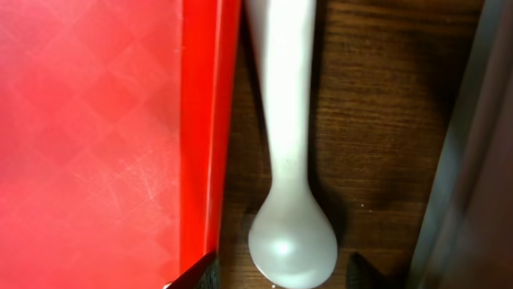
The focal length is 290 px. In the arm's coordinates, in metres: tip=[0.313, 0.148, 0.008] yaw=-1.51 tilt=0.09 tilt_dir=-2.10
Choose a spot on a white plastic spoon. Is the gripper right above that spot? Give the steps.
White plastic spoon: at (292, 245)
Spot straight below the gripper: (281, 246)
Error right in the image ≈ 0.004 m
Error up in the image ≈ 0.001 m
Image right, in the arm's axes = (cos(yaw), sin(yaw)) = (cos(-1.51), sin(-1.51)) = (0.061, -0.998)
Image up, in the arm's axes = (-sin(yaw), cos(yaw)) = (0.998, 0.061)
Move = error right × image right + error up × image up = 0.004 × (0.061, -0.998) + 0.001 × (0.998, 0.061) = (0.001, -0.004) m
Target = tip + move = (0.313, 0.148) + (0.001, -0.004) = (0.314, 0.144) m
Length of the move = √(0.001² + (-0.004)²) = 0.004 m
Lined up (within 0.02 m)? 0.004 < 0.02, so yes
